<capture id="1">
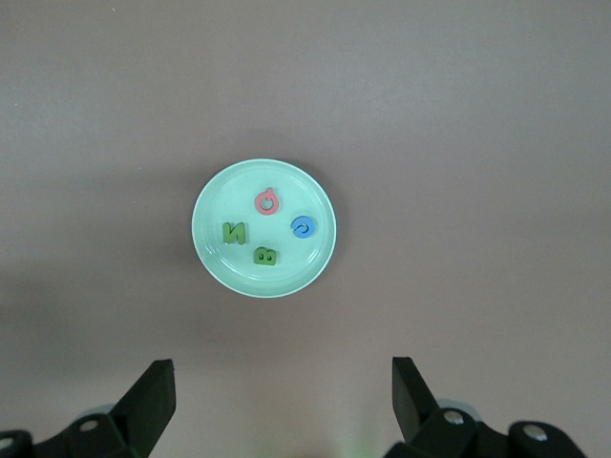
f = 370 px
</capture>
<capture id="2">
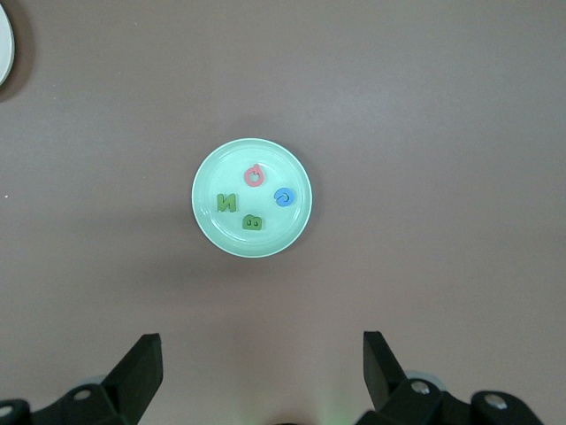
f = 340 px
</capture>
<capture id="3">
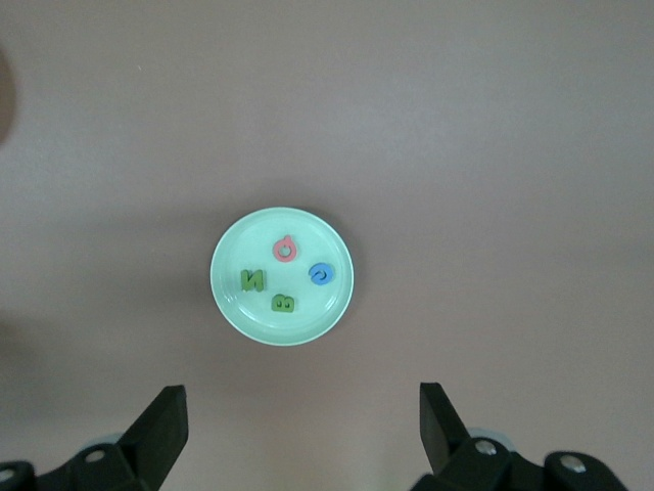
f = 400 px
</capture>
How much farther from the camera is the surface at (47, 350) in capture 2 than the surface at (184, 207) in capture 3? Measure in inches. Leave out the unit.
3.6
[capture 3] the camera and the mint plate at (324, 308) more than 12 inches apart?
Yes
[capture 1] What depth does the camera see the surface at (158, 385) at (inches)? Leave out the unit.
5.2
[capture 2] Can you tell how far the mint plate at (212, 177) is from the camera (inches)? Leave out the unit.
22.6
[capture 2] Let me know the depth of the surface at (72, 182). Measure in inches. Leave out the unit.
23.2
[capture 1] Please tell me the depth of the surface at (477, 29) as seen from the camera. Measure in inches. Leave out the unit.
18.2
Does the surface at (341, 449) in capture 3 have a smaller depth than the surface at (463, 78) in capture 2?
No
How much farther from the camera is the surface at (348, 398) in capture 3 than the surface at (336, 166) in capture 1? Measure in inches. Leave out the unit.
4.0
